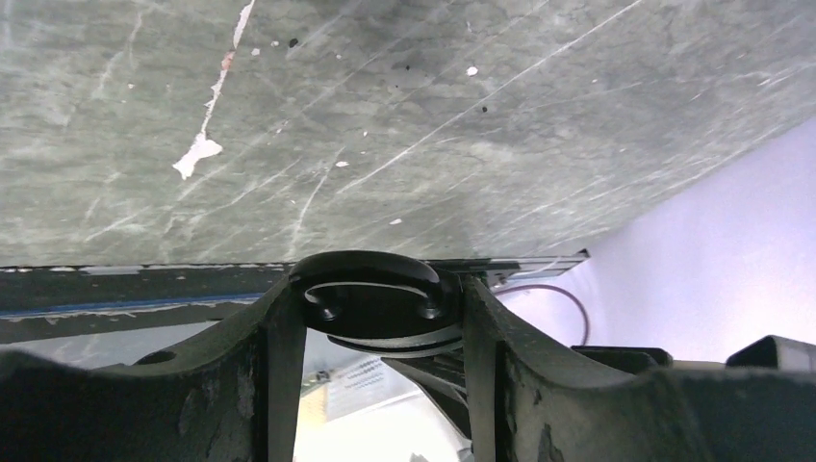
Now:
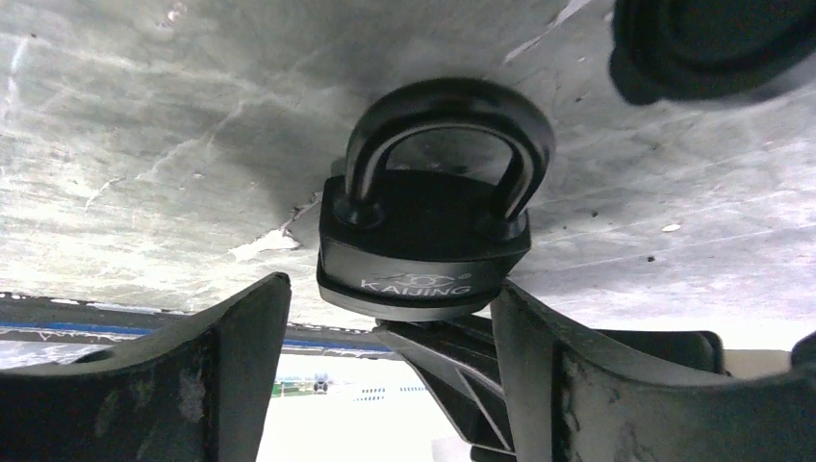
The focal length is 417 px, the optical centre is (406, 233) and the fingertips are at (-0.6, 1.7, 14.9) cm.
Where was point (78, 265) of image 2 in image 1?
[66, 212]
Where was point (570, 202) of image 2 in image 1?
[382, 60]
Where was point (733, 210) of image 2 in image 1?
[500, 43]
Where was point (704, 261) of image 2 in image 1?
[527, 104]
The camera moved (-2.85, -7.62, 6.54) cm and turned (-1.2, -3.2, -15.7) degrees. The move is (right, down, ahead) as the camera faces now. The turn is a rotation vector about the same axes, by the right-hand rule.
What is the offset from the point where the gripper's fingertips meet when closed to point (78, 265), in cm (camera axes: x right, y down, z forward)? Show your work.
In image 1: (66, 212)
Lens distortion: small
Corrected for the turn = (66, 212) rotated by (1.2, 3.2, 15.7) degrees = (120, 120)
Disparity in y = 120 - 265 = -145 px
Pixels from centre = 120 - 233 = -113 px
Depth = (focal length * move down - pixels from centre * move ahead) / disparity = (417 * (-7.62) - (-113) * 6.54) / (-145) = (-3177.54 - (-739.02)) / (-145) = -2438.52 / (-145) = 16.8 cm
Right of the camera ≈ -13.4 cm
Down from the camera ≈ 1.3 cm
From the fingertips = (right, down, depth) - fingertips = (-13.4, 1.3, 16.8) - (-0.6, 1.7, 14.9) = (-12.8, -0.4, 1.9) cm
Between the fingers? no
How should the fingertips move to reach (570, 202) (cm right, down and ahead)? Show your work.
In image 1: (382, 60)
Lens distortion: small
Corrected for the turn = (382, 60) rotated by (1.2, 3.2, 15.7) degrees = (454, 53)
Disparity in y = 53 - 202 = -149 px
Pixels from centre = 53 - 233 = -180 px
Depth = (focal length * move down - pixels from centre * move ahead) / disparity = (417 * (-7.62) - (-180) * 6.54) / (-149) = (-3177.54 - (-1177.2)) / (-149) = -2000.34 / (-149) = 13.4 cm
Right of the camera = (x - centre x) * depth / focal length = (570 - 406) * 13.4 / 417 = 5.3 cm
Down from the camera = (y - centre y) * depth / focal length = (202 - 233) * 13.4 / 417 = -1.0 cm
From the fingertips = (right, down, depth) - fingertips = (5.3, -1.0, 13.4) - (-0.6, 1.7, 14.9) = (5.9, -2.7, -1.5) cm
Between the fingers? no
